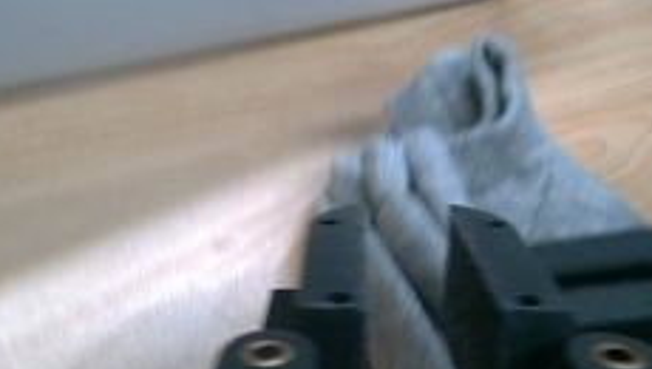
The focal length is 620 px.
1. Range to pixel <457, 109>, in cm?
16.3 centimeters
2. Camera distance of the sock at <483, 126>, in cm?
15.4 centimeters
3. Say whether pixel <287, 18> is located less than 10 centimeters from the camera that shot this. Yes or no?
No
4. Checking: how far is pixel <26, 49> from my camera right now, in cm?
13.4 centimeters
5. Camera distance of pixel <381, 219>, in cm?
13.5 centimeters
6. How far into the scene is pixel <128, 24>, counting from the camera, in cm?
14.7 centimeters
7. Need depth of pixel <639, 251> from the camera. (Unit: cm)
10.8 centimeters
